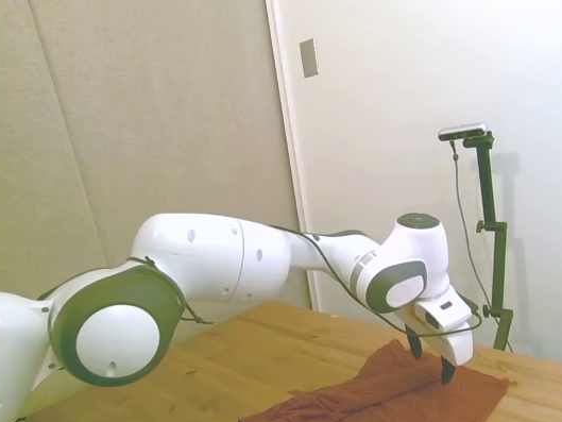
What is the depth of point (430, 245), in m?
0.649
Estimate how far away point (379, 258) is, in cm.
64.0
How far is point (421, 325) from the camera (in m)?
0.774
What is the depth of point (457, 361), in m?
0.702
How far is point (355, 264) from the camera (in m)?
0.664
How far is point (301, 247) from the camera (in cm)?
65.2
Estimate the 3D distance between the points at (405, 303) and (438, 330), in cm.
9.9
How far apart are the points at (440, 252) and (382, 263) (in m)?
0.101
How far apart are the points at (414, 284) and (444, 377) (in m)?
0.255
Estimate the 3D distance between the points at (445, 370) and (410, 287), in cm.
23.1
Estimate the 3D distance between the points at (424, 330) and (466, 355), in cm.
9.2
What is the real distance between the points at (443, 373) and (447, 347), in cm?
9.9
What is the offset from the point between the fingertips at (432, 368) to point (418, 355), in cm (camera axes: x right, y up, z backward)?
-2.5, 1.9, -2.7
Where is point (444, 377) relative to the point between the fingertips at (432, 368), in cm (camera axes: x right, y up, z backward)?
0.9, -0.3, 5.5
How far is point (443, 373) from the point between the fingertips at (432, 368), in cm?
5.9
